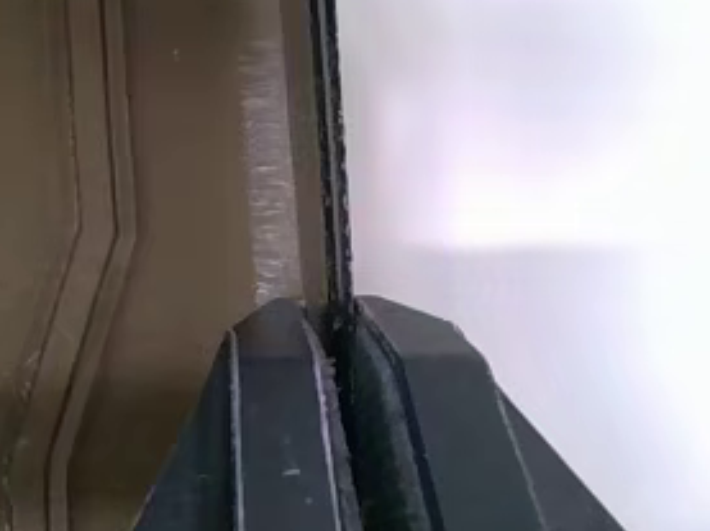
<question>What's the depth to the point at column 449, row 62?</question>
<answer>12.7 cm.</answer>
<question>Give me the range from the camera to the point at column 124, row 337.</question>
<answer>10.0 cm.</answer>
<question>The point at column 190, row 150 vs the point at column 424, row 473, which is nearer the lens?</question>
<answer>The point at column 424, row 473.</answer>
